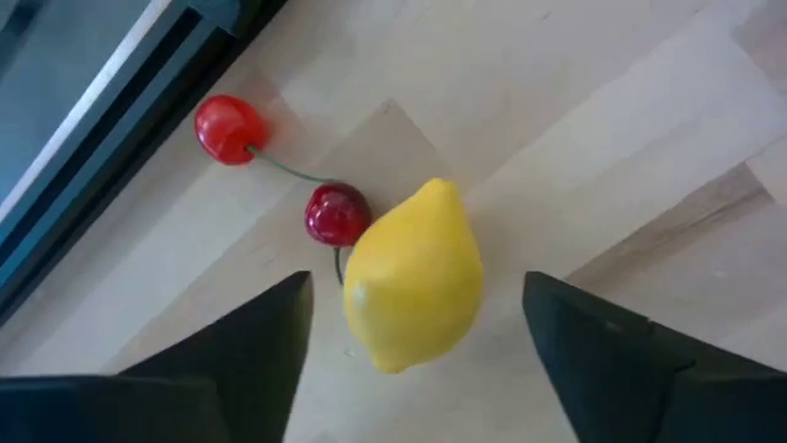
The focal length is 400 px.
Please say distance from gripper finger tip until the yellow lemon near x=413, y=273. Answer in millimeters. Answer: 7 millimeters.
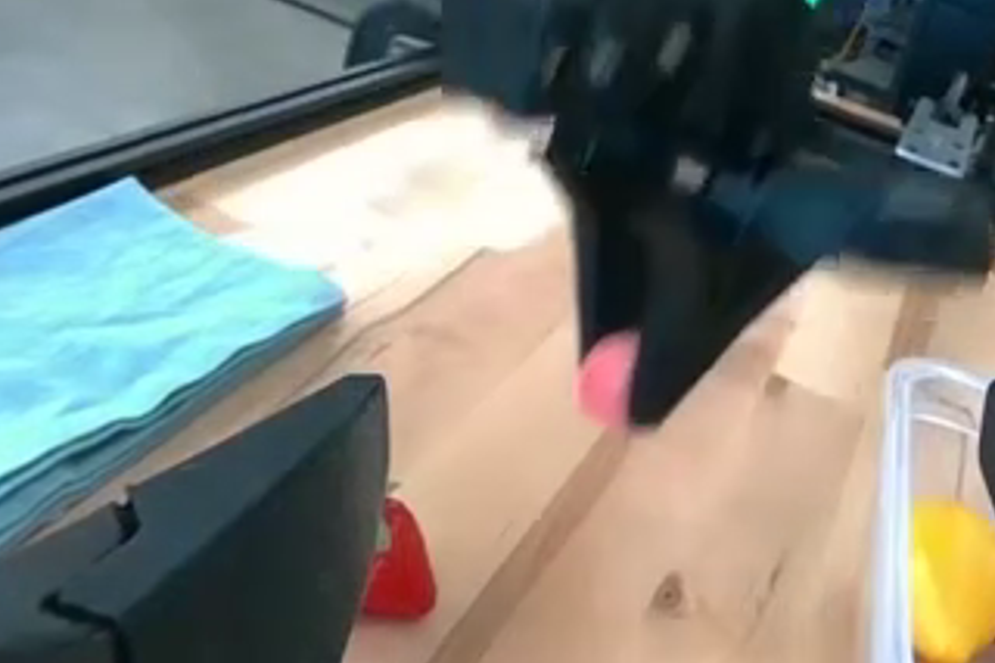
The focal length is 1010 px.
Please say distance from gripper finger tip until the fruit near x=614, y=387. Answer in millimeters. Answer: 198 millimeters.
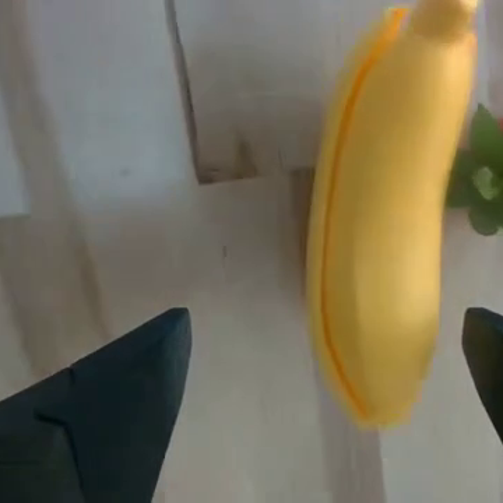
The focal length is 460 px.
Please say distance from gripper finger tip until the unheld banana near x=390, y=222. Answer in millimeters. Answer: 29 millimeters.
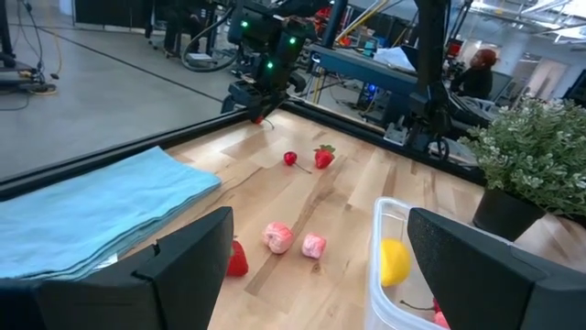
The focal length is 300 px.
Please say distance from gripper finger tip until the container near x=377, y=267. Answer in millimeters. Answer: 160 millimeters.
